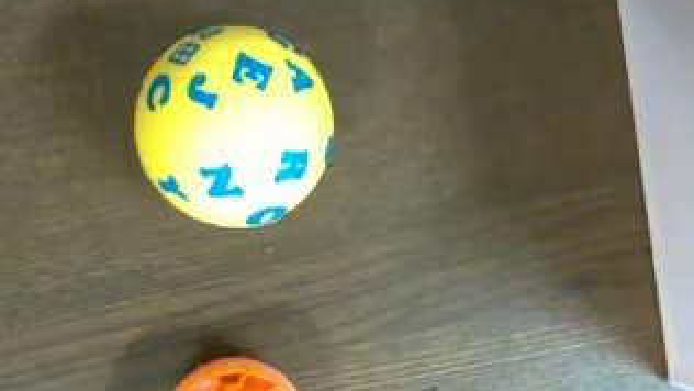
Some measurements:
Seen from the camera, the yellow ball lies at a depth of 21.0 cm.
The yellow ball measures 6.2 cm across.
